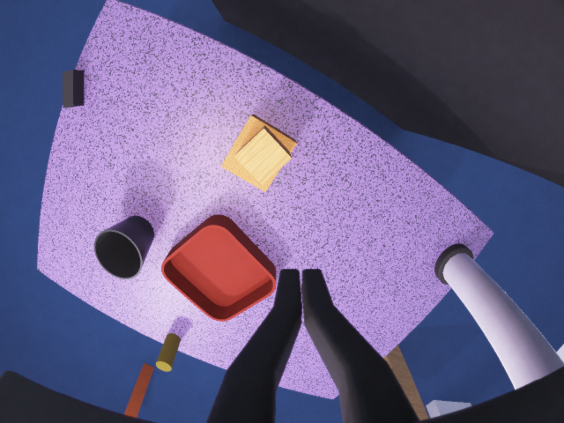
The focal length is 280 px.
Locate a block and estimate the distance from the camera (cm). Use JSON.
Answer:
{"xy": [263, 155], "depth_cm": 33.3}

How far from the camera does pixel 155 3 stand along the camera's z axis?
0.888 m

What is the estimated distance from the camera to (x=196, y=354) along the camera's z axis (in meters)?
0.586

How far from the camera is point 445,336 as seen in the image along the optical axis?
165.0 centimetres

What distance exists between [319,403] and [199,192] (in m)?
2.165

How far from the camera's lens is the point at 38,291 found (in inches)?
56.65

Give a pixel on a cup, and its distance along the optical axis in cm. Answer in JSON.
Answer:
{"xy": [122, 249], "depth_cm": 44.1}

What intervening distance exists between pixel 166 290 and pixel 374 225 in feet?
1.350

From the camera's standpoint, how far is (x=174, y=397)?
72.49 inches

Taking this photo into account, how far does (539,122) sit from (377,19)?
29.3 centimetres

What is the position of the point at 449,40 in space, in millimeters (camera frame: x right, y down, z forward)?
(222, -226, 280)

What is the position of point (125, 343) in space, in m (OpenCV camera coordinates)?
(-1.075, 0.905, 1.593)

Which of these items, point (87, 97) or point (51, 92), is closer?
point (87, 97)

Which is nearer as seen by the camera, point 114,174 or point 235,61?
point 235,61

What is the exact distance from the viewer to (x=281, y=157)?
334mm

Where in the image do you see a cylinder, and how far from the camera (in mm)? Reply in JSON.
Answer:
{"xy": [168, 352], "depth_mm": 508}

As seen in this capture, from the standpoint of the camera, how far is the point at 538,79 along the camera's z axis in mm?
202

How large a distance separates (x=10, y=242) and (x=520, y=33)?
2.410m

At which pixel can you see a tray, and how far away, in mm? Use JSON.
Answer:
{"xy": [219, 269], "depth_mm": 491}

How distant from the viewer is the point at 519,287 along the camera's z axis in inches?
60.57

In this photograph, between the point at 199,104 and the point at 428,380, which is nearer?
the point at 199,104
